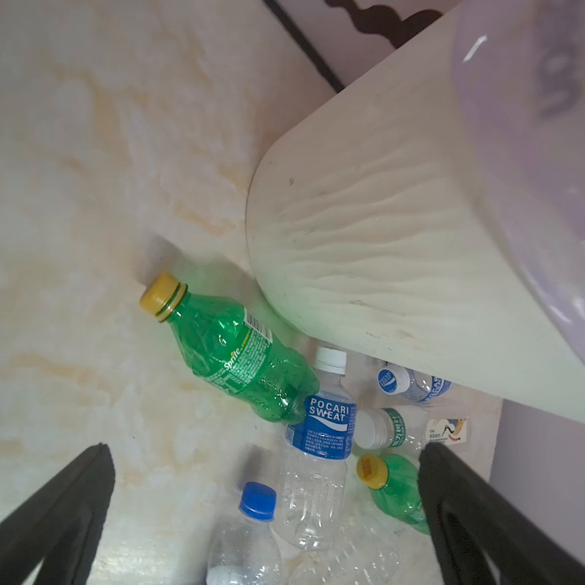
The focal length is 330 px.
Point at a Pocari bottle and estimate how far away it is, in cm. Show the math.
Position in the image: (317, 449)
Edges: (285, 443), (349, 454)
Apparent span = √((349 - 285)² + (454 - 443)²) = 65 px
Physical span ≈ 5.9 cm
Distance = focal length · physical span / apparent span = 330 · 5.9 / 65 = 30.0 cm
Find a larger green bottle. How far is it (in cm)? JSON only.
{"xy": [233, 352], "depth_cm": 23.8}
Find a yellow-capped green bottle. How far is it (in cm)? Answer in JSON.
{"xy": [389, 474], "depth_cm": 36.1}
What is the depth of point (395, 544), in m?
0.441
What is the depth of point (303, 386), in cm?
27.5
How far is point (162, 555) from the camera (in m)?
0.265
